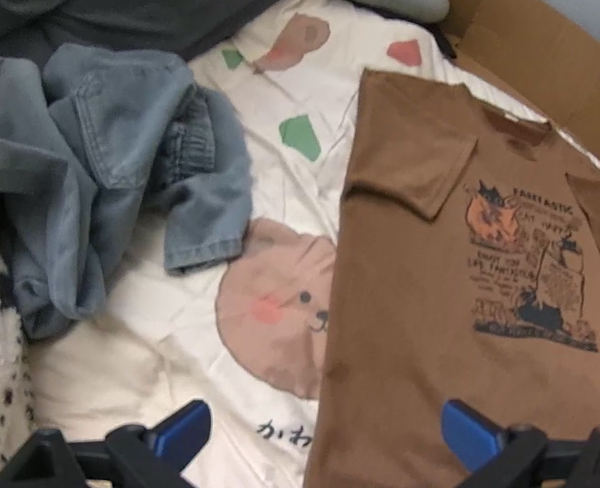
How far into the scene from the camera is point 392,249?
41.6cm

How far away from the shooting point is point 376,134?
495 mm

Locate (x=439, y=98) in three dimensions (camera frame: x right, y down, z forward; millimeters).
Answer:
(212, -237, 562)

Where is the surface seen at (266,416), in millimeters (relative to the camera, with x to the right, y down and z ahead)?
(-29, 141, 300)

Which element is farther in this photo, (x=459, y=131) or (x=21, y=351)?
(x=459, y=131)

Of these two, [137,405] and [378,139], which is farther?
[378,139]

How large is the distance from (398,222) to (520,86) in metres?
0.541

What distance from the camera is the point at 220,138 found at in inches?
17.82

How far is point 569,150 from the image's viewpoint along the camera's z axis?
56.5 centimetres

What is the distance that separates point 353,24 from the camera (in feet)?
1.863

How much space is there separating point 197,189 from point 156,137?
0.069 m

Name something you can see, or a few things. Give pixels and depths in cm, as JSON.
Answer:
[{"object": "bedsheet", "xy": [160, 362], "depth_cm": 32.5}]

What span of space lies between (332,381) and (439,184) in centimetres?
28.3

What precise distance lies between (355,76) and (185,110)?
26.9cm

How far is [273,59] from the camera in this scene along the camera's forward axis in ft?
1.836

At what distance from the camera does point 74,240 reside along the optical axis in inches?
11.10

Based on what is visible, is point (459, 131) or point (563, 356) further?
point (459, 131)

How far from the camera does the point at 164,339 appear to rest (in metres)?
0.321
